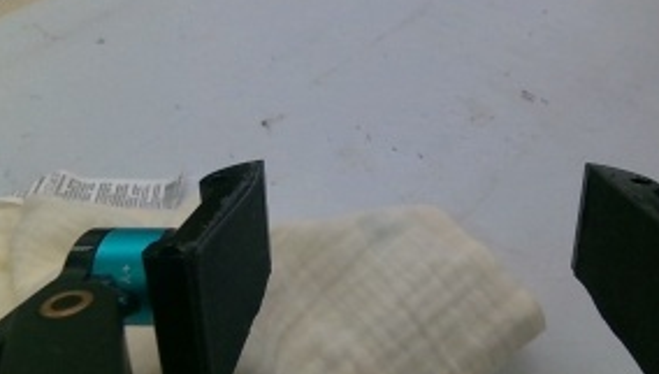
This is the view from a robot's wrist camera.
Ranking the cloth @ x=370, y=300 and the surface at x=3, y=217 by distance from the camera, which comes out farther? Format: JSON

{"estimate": "surface at x=3, y=217"}

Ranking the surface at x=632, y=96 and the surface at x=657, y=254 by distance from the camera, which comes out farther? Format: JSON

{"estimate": "surface at x=632, y=96"}

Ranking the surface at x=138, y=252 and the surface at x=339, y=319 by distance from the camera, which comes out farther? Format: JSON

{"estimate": "surface at x=339, y=319"}

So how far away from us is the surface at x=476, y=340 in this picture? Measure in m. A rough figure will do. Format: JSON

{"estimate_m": 0.16}

